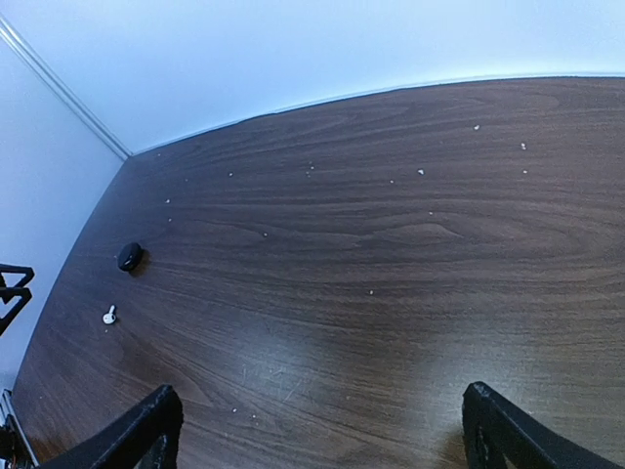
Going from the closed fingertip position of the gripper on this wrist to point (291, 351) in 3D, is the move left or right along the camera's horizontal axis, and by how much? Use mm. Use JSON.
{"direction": "left", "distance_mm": 24}

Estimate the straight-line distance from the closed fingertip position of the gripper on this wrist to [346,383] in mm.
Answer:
160

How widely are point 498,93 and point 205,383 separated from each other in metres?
0.46

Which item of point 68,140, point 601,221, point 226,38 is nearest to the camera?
point 601,221

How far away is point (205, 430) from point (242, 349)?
3.53 inches

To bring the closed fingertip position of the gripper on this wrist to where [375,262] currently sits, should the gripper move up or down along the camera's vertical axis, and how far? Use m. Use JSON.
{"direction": "up", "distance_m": 0.028}

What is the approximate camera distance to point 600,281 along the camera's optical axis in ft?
0.61

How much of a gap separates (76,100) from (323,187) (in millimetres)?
763

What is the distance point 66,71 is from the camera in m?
0.58

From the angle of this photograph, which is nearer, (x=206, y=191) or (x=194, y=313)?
(x=194, y=313)

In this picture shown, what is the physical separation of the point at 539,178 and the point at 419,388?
214 mm

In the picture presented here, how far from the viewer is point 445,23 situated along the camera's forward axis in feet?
1.11

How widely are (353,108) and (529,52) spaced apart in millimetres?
260

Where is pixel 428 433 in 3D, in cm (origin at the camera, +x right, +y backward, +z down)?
(7.6, -19.1, 13.8)

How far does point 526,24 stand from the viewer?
0.29 m

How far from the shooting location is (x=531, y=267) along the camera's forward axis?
0.22 meters

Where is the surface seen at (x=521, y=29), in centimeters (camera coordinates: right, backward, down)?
(25.4, -30.2, -25.1)

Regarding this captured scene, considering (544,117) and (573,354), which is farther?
(544,117)

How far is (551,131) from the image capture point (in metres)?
0.28

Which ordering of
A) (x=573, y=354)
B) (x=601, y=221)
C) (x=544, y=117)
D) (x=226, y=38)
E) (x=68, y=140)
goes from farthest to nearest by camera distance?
(x=68, y=140)
(x=226, y=38)
(x=544, y=117)
(x=601, y=221)
(x=573, y=354)

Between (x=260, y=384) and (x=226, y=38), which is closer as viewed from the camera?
(x=260, y=384)

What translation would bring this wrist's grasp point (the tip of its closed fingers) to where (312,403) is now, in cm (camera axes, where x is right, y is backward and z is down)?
(-0.5, -14.7, 8.1)

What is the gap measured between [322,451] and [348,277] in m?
0.15

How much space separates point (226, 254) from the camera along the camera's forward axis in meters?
0.38

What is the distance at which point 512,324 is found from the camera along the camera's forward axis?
0.21 meters

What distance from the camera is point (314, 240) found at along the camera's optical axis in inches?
13.15

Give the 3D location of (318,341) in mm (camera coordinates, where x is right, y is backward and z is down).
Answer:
(1, -269, 92)
